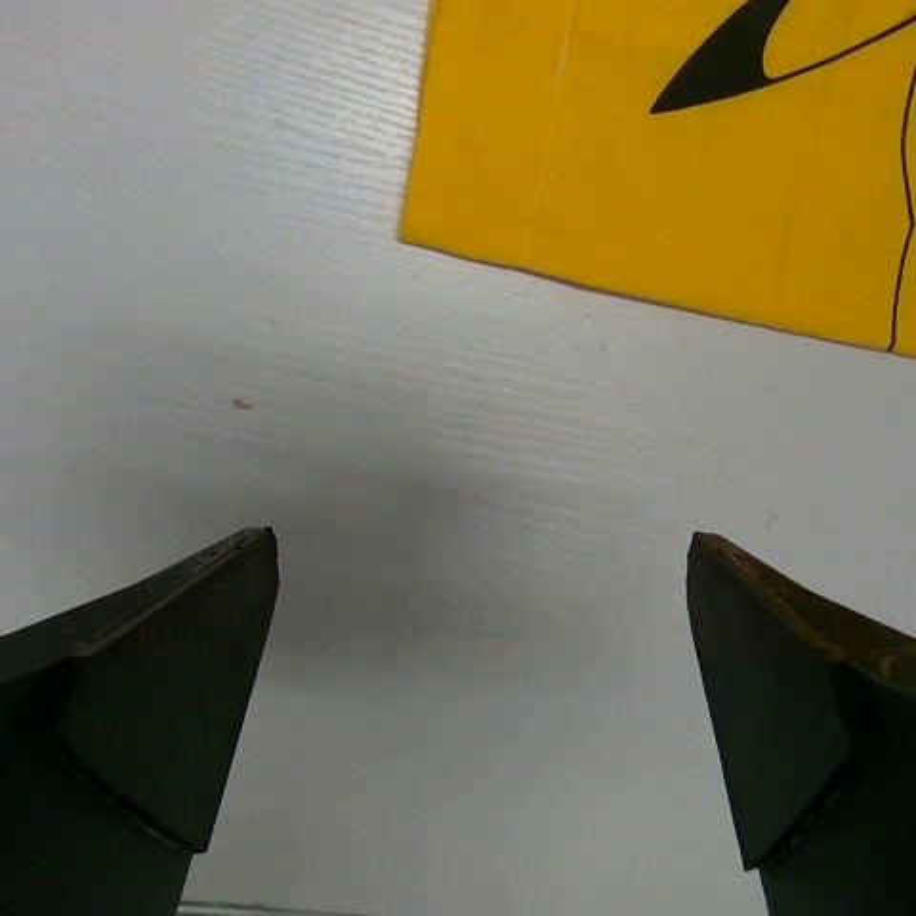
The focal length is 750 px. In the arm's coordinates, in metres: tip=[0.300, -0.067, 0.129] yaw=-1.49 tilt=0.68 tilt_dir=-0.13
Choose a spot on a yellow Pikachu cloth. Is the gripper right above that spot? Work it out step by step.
Yellow Pikachu cloth: pixel (894, 176)
Where the gripper would land: (435, 438)
Offset right in the picture ≈ 0.160 m
Offset up in the picture ≈ 0.089 m
Picture right, in the arm's axes = (cos(yaw), sin(yaw)) = (cos(-1.49), sin(-1.49)) = (0.081, -0.997)
Picture up, in the arm's axes = (-sin(yaw), cos(yaw)) = (0.997, 0.081)
Move = offset right × picture right + offset up × picture up = 0.160 × (0.081, -0.997) + 0.089 × (0.997, 0.081) = (0.102, -0.152) m
New position = tip + move = (0.300, -0.067) + (0.102, -0.152) = (0.402, -0.219) m
Distance to move = √(0.102² + (-0.152)²) = 0.183 m
Lined up (within 0.02 m)? 0.183 ≥ 0.02, so no
